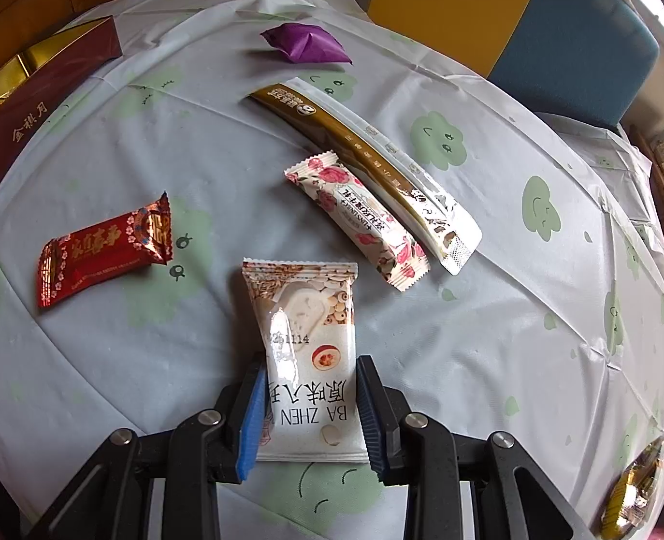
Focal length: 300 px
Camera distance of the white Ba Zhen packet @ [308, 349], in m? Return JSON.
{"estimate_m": 0.109}
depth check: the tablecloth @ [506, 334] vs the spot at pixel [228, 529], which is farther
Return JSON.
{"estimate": "tablecloth @ [506, 334]"}
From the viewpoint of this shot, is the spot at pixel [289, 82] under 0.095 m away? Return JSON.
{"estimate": false}
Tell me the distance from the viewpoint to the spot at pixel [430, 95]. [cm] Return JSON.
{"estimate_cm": 21.2}
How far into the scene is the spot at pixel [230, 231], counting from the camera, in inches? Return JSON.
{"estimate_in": 5.4}
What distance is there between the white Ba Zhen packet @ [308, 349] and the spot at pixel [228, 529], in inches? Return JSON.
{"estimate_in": 3.6}
